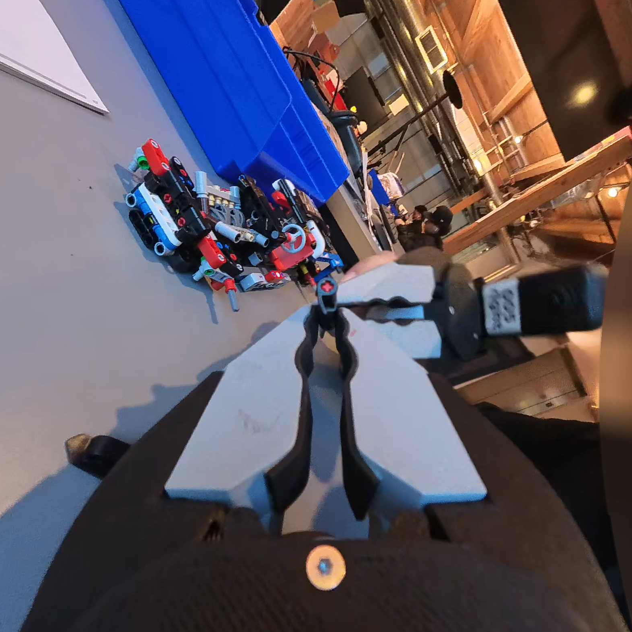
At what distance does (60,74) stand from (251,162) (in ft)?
0.47

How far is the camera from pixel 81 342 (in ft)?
0.45

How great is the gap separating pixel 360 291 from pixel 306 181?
1.245 feet

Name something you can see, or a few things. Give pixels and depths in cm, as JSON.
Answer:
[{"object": "white sheet", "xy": [4, 29], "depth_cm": 19.4}, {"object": "blue bin", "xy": [226, 58], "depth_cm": 31.6}, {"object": "part-built lego car", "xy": [226, 230], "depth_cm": 21.7}]

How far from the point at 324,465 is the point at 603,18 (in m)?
4.47

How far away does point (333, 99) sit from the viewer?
13.874 feet

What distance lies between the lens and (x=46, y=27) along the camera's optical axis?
0.741 feet

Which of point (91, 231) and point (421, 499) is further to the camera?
point (91, 231)

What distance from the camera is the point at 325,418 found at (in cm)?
27.4

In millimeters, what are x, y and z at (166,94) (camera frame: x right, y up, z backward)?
(-144, 214, -343)

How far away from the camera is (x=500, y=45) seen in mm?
4700

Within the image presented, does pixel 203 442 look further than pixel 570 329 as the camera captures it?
No

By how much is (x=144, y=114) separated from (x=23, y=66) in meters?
0.10

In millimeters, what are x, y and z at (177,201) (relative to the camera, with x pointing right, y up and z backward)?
(-80, 65, -199)

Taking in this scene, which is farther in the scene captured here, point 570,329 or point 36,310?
point 570,329

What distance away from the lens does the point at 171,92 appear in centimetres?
35.0

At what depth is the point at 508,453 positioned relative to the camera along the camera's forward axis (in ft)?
0.22

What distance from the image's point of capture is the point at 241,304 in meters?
0.26
